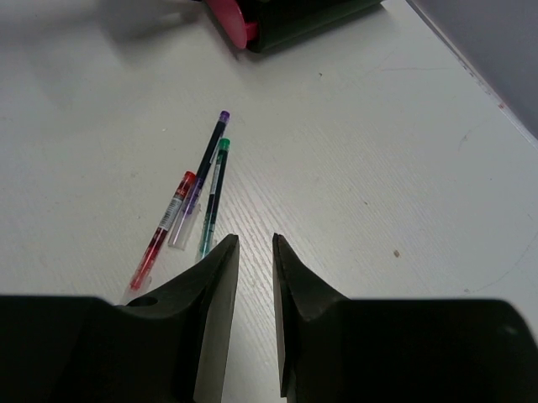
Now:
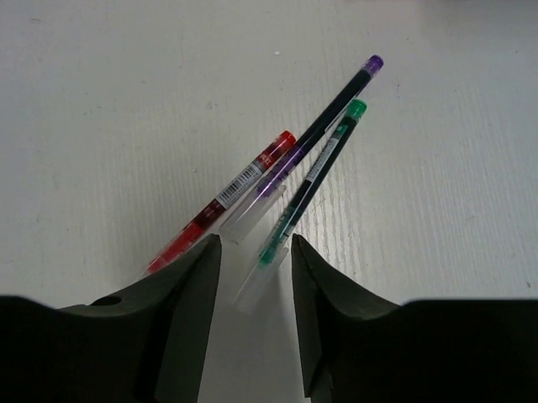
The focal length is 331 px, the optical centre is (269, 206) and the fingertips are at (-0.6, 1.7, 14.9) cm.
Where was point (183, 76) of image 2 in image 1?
[109, 164]
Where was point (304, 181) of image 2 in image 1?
[210, 195]
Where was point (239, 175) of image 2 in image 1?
[168, 207]
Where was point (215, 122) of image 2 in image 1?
[140, 183]
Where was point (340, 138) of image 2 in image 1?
[220, 163]
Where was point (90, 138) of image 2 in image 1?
[58, 224]
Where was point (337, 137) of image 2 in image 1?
[219, 163]
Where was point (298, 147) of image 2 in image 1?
[198, 177]
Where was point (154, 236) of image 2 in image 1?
[126, 268]
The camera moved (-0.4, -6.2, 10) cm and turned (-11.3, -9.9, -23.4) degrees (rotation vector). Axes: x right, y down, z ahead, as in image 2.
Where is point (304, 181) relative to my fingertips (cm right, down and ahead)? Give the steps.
Match in image 1: (210, 195)
Lens distortion: small
Corrected for the turn = (210, 195) rotated by (11.3, 9.9, 23.4) degrees = (288, 119)
Shift in y = 119 − 181 = -62 px
Pixels from centre = 119 − 206 = -87 px
Depth = (focal length × move down − pixels from centre × move ahead) / shift = (331 × (-6.2) − (-87) × 10) / (-62) = (-2052.2 − (-870)) / (-62) = -1182.2 / (-62) = 19.1 cm
Right of the camera = (x − centre x) × depth / focal length = (304 − 269) × 19.1 / 331 = 2.0 cm
Down from the camera = (y − centre y) × depth / focal length = (181 − 206) × 19.1 / 331 = -1.4 cm
Offset = (right, down, depth) − fingertips = (2.0, -1.4, 19.1) − (-0.6, 1.7, 14.9) = (2.6, -3.1, 4.2) cm
Would the fingertips close on that exact spot? no
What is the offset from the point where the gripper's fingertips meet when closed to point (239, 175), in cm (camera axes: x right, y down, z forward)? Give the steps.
Match in image 1: (168, 207)
Lens distortion: small
Corrected for the turn = (168, 207) rotated by (11.3, 9.9, 23.4) degrees = (246, 115)
Shift in y = 115 − 175 = -60 px
Pixels from centre = 115 − 206 = -91 px
Depth = (focal length × move down − pixels from centre × move ahead) / shift = (331 × (-6.2) − (-91) × 10) / (-60) = (-2052.2 − (-910)) / (-60) = -1142.2 / (-60) = 19.0 cm
Right of the camera = (x − centre x) × depth / focal length = (239 − 269) × 19.0 / 331 = -1.7 cm
Down from the camera = (y − centre y) × depth / focal length = (175 − 206) × 19.0 / 331 = -1.8 cm
Offset = (right, down, depth) − fingertips = (-1.7, -1.8, 19.0) − (-0.6, 1.7, 14.9) = (-1.1, -3.5, 4.1) cm
Would the fingertips close on that exact spot? no
